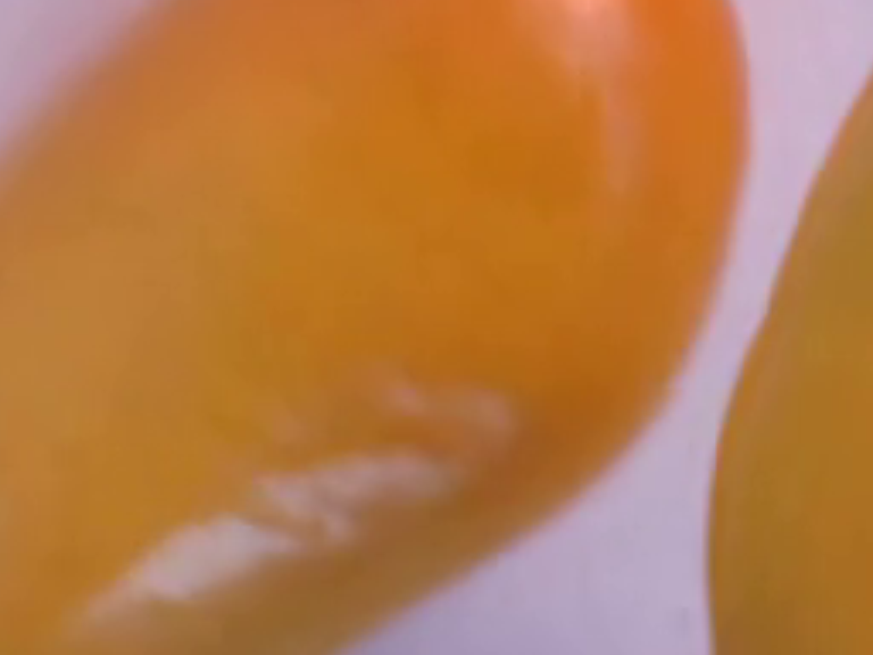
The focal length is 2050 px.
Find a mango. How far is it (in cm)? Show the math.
Location: (342, 274)
Opposite edges: (104, 59), (537, 519)
Apparent size = sqrt((537 - 104)^2 + (519 - 59)^2) = 632 px
Real size ≈ 6.2 cm
Distance = focal length * real size / apparent size = 2050 * 6.2 / 632 = 20.1 cm
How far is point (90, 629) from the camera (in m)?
0.20
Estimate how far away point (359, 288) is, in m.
0.19
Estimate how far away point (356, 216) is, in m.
0.19
